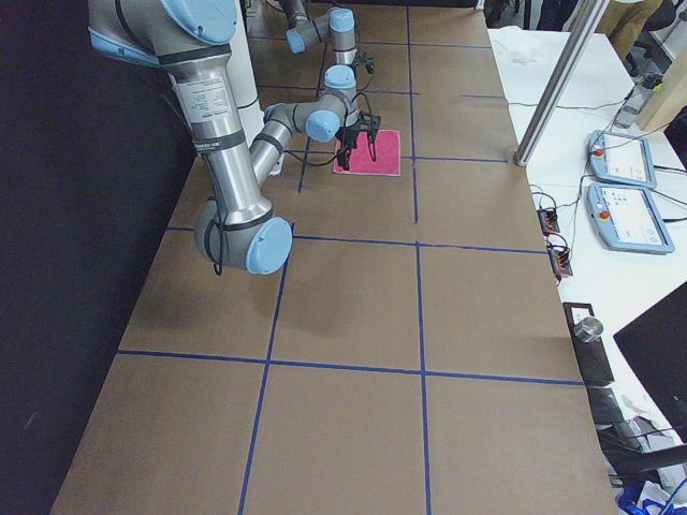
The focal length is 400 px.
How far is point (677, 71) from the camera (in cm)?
153.2
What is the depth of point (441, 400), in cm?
96.7
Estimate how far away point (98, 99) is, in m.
0.99
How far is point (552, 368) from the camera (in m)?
1.01
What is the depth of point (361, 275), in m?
1.17
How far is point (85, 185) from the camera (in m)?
0.98
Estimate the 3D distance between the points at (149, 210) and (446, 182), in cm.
102.8
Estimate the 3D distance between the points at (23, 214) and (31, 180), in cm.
7.0
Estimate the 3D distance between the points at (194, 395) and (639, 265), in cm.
141.9
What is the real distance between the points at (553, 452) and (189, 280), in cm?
103.0
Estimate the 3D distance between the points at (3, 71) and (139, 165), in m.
0.54
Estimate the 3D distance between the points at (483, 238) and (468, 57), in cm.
107.8
